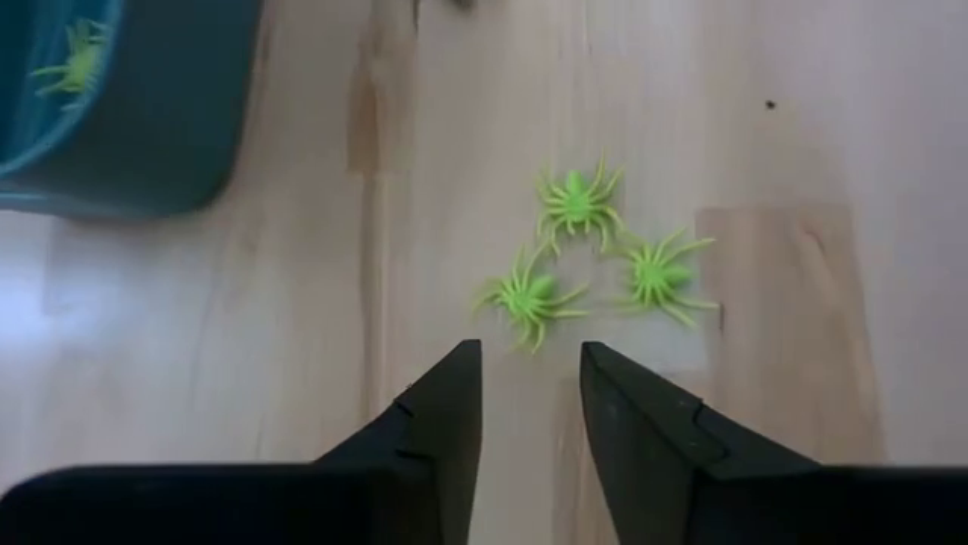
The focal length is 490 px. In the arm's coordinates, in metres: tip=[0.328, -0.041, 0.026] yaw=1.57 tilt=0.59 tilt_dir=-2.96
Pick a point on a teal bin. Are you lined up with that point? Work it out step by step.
Teal bin: pixel (118, 141)
Where the gripper would land: (537, 369)
Gap right in the image ≈ -0.098 m
Gap up in the image ≈ 0.053 m
Image right, in the arm's axes = (cos(yaw), sin(yaw)) = (cos(1.57), sin(1.57)) = (0.001, 1.000)
Image up, in the arm's axes = (-sin(yaw), cos(yaw)) = (-1.000, 0.001)
Move = gap right * image right + gap up * image up = -0.098 * (0.001, 1.000) + 0.053 * (-1.000, 0.001) = (-0.053, -0.098) m
Goal = tip + move = (0.328, -0.041) + (-0.053, -0.098) = (0.275, -0.139) m
Distance to move = sqrt((-0.053)^2 + (-0.098)^2) = 0.111 m
Lined up (within 0.02 m)? 0.111 >= 0.02, so no
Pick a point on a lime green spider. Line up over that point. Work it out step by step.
Lime green spider: pixel (519, 294)
Where the gripper would land: (537, 369)
Gap right in the image ≈ -0.005 m
Gap up in the image ≈ 0.022 m
Image right, in the arm's axes = (cos(yaw), sin(yaw)) = (cos(1.57), sin(1.57)) = (0.001, 1.000)
Image up, in the arm's axes = (-sin(yaw), cos(yaw)) = (-1.000, 0.001)
Move = gap right * image right + gap up * image up = -0.005 * (0.001, 1.000) + 0.022 * (-1.000, 0.001) = (-0.022, -0.005) m
Goal = tip + move = (0.328, -0.041) + (-0.022, -0.005) = (0.306, -0.046) m
Distance to move = sqrt((-0.022)^2 + (-0.005)^2) = 0.023 m
Lined up before moving (within 0.02 m)? 0.023 >= 0.02, so no
